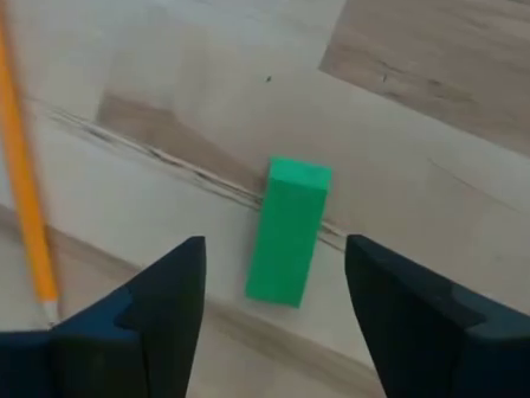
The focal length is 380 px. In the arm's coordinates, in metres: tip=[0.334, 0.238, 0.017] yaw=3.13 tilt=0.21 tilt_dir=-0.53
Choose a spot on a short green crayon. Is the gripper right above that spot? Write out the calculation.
Short green crayon: at (286, 246)
Going straight down, the gripper lands at: (285, 226)
Error right in the picture ≈ 0.001 m
Error up in the picture ≈ -0.007 m
Picture right, in the arm's axes = (cos(yaw), sin(yaw)) = (cos(3.13), sin(3.13)) = (-1.000, 0.012)
Picture up, in the arm's axes = (-sin(yaw), cos(yaw)) = (-0.012, -1.000)
Move = error right * picture right + error up * picture up = 0.001 * (-1.000, 0.012) + (-0.007) * (-0.012, -1.000) = (-0.001, 0.007) m
New position = tip + move = (0.334, 0.238) + (-0.001, 0.007) = (0.333, 0.245) m
Distance to move = sqrt((-0.001)^2 + 0.007^2) = 0.007 m
Lined up (within 0.02 m)? 0.007 < 0.02, so yes
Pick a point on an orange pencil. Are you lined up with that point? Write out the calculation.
Orange pencil: at (12, 137)
Going straight down, the gripper lands at: (285, 226)
Error right in the picture ≈ -0.095 m
Error up in the picture ≈ 0.028 m
Picture right, in the arm's axes = (cos(yaw), sin(yaw)) = (cos(3.13), sin(3.13)) = (-1.000, 0.012)
Picture up, in the arm's axes = (-sin(yaw), cos(yaw)) = (-0.012, -1.000)
Move = error right * picture right + error up * picture up = -0.095 * (-1.000, 0.012) + 0.028 * (-0.012, -1.000) = (0.095, -0.029) m
New position = tip + move = (0.334, 0.238) + (0.095, -0.029) = (0.429, 0.209) m
Distance to move = sqrt(0.095^2 + (-0.029)^2) = 0.099 m
Lined up (within 0.02 m)? 0.099 >= 0.02, so no
